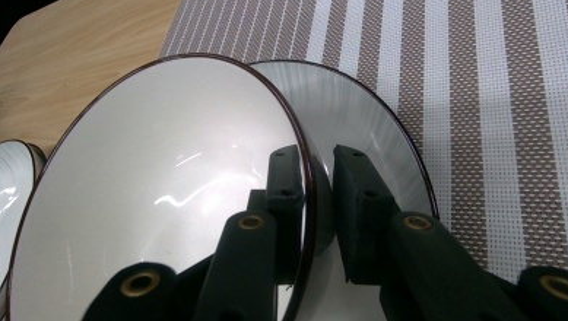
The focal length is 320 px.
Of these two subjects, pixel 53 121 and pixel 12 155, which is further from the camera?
pixel 53 121

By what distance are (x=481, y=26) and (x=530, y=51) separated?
2.6cm

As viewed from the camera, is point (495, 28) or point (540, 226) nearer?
point (540, 226)

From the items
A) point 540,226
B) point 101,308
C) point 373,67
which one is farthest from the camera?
point 373,67

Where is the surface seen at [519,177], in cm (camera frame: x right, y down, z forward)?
(8.9, 0.6, 11.9)

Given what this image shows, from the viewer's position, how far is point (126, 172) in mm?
173

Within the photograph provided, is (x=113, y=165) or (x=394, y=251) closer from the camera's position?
(x=394, y=251)

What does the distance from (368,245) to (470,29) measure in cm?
13.4

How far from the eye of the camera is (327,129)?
14.9 centimetres

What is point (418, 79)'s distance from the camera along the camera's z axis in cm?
15.5

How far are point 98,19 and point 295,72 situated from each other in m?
0.356

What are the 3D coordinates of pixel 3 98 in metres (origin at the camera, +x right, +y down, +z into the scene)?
(-0.388, -0.086, 0.436)

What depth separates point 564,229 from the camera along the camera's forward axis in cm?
10.7

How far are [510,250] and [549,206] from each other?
2.1cm

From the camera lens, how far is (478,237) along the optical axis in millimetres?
118

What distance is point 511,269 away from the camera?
110 mm

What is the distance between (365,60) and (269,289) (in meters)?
0.151

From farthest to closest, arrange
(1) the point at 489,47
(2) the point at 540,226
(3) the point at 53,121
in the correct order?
(3) the point at 53,121
(1) the point at 489,47
(2) the point at 540,226

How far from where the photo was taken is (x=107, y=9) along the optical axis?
39.0cm

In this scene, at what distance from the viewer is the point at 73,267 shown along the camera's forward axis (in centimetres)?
14.4

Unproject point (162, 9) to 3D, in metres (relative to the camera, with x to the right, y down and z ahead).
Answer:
(-0.122, -0.152, 0.316)

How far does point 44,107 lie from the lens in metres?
0.358
